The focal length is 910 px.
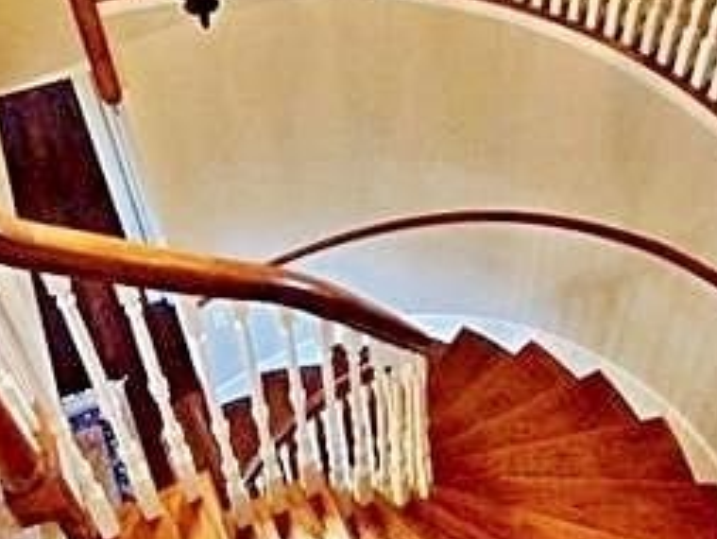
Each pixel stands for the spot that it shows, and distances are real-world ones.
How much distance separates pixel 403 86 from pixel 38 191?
1.74 m

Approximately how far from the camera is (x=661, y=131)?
325 centimetres

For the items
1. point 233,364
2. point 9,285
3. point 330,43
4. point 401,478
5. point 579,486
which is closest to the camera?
point 9,285

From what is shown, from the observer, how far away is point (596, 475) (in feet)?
10.9

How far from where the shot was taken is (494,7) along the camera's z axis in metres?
3.46

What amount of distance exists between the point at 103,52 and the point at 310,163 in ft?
4.58

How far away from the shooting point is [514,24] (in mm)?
3451

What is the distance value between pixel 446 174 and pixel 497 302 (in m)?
0.77

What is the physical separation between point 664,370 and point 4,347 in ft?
10.2

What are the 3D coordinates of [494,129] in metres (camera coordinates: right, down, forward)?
(0.59, -0.61, 3.93)

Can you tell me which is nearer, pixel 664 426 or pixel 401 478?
pixel 401 478

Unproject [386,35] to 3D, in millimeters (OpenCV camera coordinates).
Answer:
(120, -984, 3775)

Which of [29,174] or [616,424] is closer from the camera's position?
[616,424]

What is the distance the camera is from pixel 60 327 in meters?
3.54

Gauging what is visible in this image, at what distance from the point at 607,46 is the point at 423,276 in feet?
5.75

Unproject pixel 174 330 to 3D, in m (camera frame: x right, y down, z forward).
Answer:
(-0.78, 0.25, 3.91)

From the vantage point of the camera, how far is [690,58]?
3.01 metres

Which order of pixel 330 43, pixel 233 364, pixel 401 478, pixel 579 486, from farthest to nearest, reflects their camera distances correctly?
pixel 233 364 → pixel 330 43 → pixel 579 486 → pixel 401 478

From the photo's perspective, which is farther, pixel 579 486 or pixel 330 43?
pixel 330 43

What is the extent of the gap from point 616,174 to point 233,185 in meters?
1.80

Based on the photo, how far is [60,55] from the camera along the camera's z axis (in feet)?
11.9

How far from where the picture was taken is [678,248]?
3.48 meters

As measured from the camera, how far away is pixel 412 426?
8.32 feet
